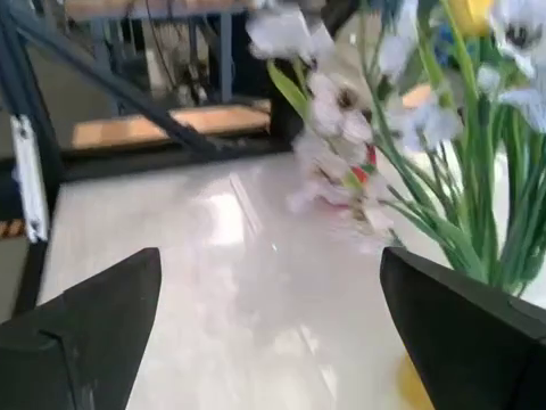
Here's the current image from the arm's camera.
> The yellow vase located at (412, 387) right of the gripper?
yep
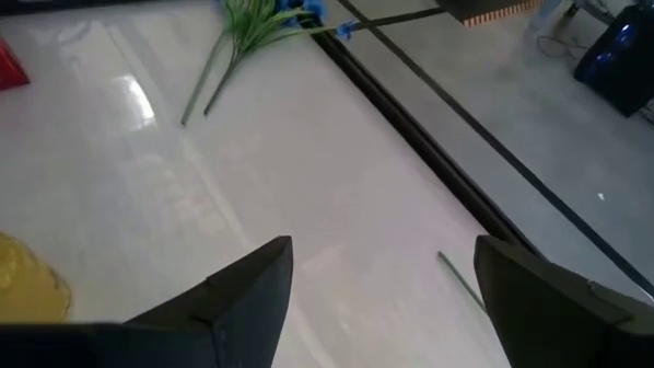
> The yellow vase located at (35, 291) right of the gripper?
nope
